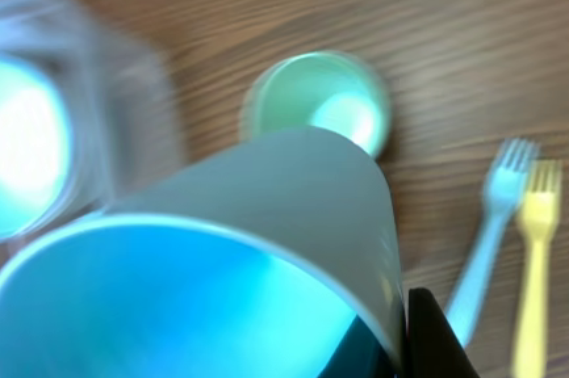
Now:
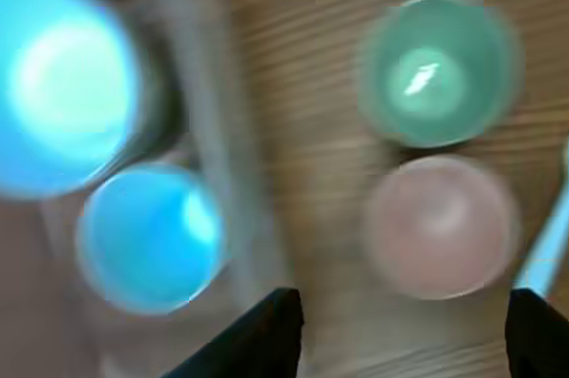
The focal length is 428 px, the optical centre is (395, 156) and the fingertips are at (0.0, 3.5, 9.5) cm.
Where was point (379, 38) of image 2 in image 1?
[260, 94]
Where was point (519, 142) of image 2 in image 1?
[443, 180]
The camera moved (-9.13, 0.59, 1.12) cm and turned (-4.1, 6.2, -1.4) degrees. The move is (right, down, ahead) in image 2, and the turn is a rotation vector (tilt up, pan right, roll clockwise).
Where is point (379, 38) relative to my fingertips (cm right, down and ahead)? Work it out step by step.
Match in image 1: (260, 94)
Lens distortion: small
Without the rotation = (260, 94) rotated by (4.1, -6.2, 1.4) degrees = (207, 55)
Parallax in x = 207 - 379 = -172 px
Pixels from centre = 207 - 395 = -188 px
Depth = (focal length × move right - pixels from centre × move ahead) / parallax = (428 × (-9.13) - (-188) × 1.12) / (-172) = (-3907.64 - (-210.56)) / (-172) = -3697.08 / (-172) = 21.5 cm
Right of the camera = (x - centre x) × depth / focal length = (379 - 395) × 21.5 / 428 = -0.8 cm
Down from the camera = (y - centre y) × depth / focal length = (38 - 156) × 21.5 / 428 = -5.9 cm
Offset = (right, down, depth) - fingertips = (-0.8, -5.9, 21.5) - (0.0, 3.5, 9.5) = (-0.8, -9.4, 12.0) cm
Between the fingers? no
